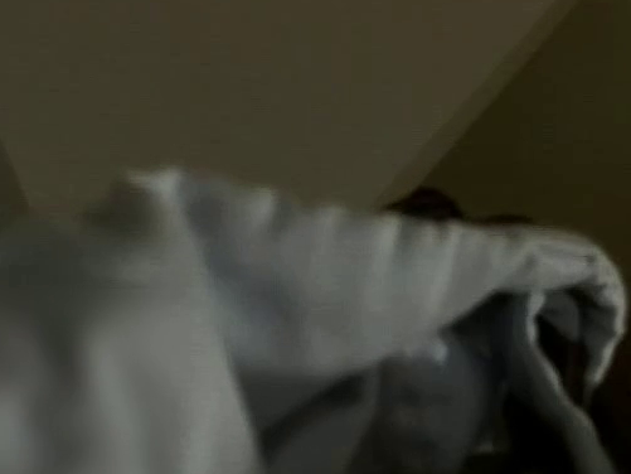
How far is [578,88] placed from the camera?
0.586 metres

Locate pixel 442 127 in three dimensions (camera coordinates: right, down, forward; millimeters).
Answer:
(51, -43, 370)

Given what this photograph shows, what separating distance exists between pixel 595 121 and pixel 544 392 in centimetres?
49.4

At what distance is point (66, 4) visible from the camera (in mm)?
426

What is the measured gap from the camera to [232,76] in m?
0.391

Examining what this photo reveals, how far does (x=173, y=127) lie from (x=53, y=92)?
5.3 centimetres

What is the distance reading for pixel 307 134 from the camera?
0.368 meters

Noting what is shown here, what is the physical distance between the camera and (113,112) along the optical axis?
377 millimetres

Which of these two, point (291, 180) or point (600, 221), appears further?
point (600, 221)

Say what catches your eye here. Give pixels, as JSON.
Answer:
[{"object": "cap", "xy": [343, 279]}]

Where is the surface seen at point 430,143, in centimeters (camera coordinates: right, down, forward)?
(4.6, -3.7, 36.6)

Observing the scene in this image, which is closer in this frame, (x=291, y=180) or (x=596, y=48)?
(x=291, y=180)

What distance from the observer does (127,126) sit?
0.371 meters

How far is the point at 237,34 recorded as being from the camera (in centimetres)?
40.8

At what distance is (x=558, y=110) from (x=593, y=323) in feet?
1.585

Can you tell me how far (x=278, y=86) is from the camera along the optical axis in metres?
0.386

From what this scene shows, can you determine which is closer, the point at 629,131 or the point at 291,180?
the point at 291,180

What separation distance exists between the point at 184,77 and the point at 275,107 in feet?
0.134
